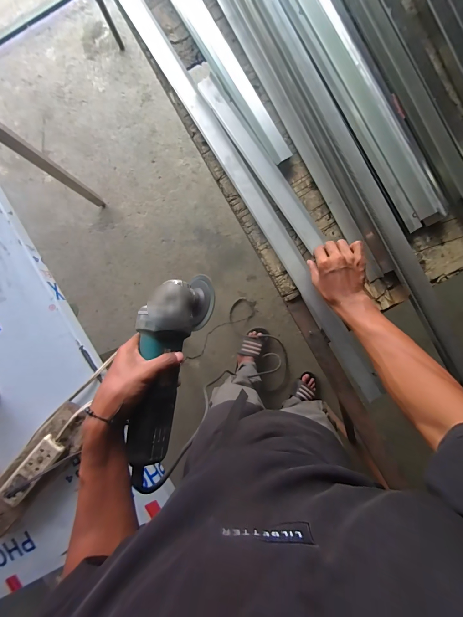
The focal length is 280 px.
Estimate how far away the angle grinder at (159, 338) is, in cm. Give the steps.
Edge pixels: (197, 275), (134, 466)
Physical size ≈ 29.8 cm
Size in the image = √((197 - 134)² + (466 - 275)²) = 201 px
Depth = focal length × physical size / size in the image = 280 × 29.8 / 201 = 41.5 cm
